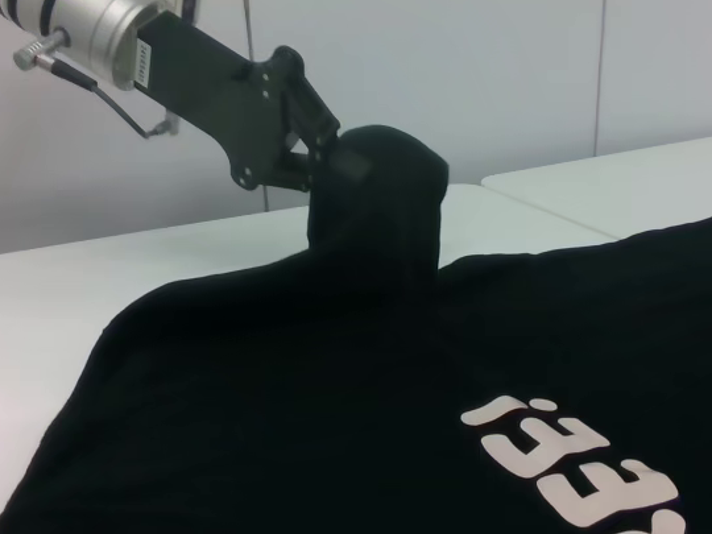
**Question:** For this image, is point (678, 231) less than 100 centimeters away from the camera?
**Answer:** yes

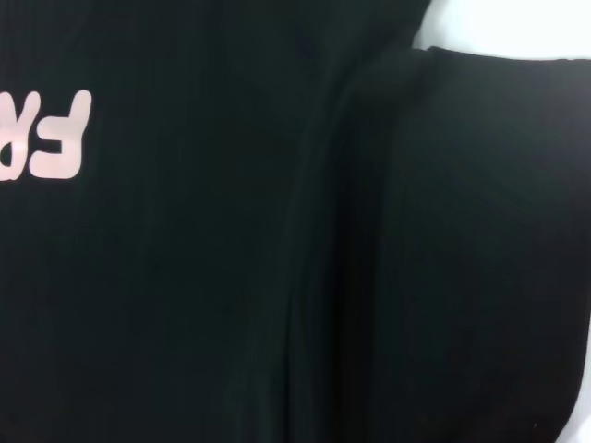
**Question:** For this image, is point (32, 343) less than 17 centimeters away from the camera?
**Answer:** no

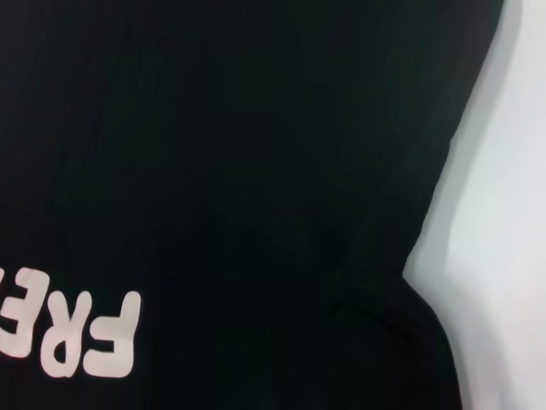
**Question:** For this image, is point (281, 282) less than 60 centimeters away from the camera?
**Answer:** yes

